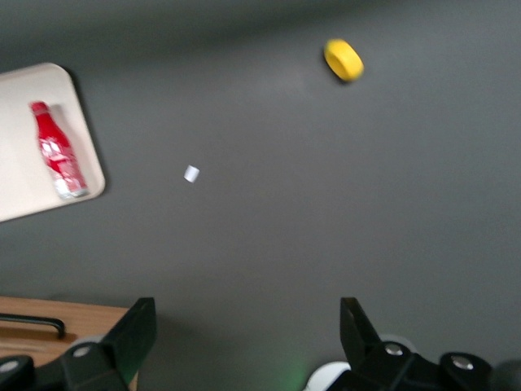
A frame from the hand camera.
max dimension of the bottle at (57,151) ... 192 millimetres.
